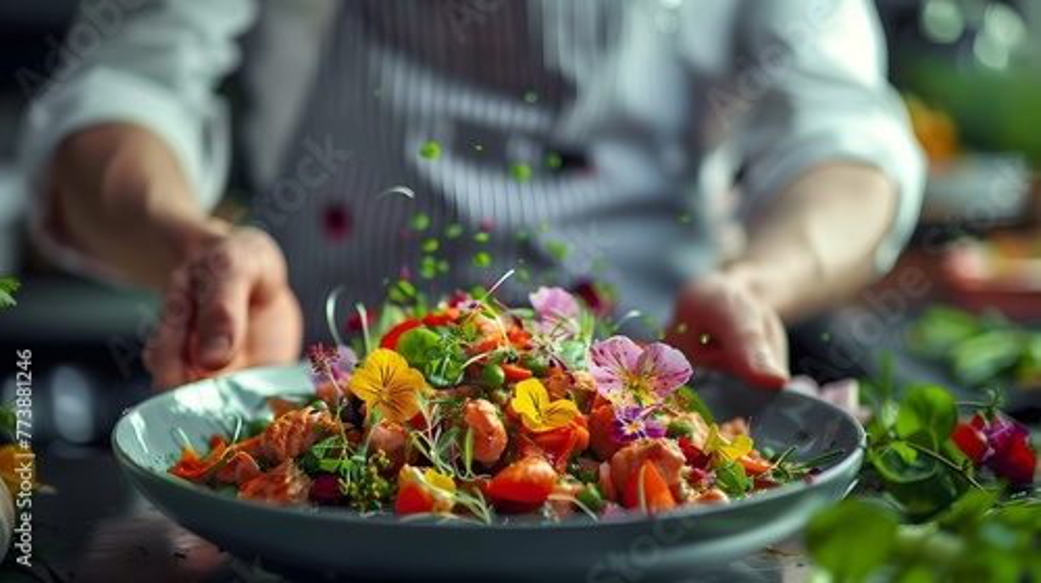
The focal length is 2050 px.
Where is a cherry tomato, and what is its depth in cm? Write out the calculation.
Position in the image: (523, 482)
Edges: (488, 490), (554, 473)
Span in pixels = sqrt((554 - 488)**2 + (490 - 473)**2) = 68 px
Actual span ~ 2.8 cm
Depth = focal length * actual span / span in pixels = 2050 * 2.8 / 68 = 84.4 cm
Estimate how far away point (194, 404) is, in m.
1.003
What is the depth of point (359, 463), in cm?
85.9
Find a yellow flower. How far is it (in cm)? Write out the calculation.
Position in the image: (388, 386)
Edges: (363, 363), (417, 411)
Span in pixels = sqrt((417 - 363)**2 + (411 - 363)**2) = 72 px
Actual span ~ 3.1 cm
Depth = focal length * actual span / span in pixels = 2050 * 3.1 / 72 = 88.3 cm
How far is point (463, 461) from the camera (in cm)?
85.4
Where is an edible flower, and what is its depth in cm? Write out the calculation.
Position in the image: (638, 371)
Edges: (590, 367), (690, 375)
Span in pixels = sqrt((690 - 590)**2 + (375 - 367)**2) = 100 px
Actual span ~ 4.3 cm
Depth = focal length * actual span / span in pixels = 2050 * 4.3 / 100 = 88.2 cm
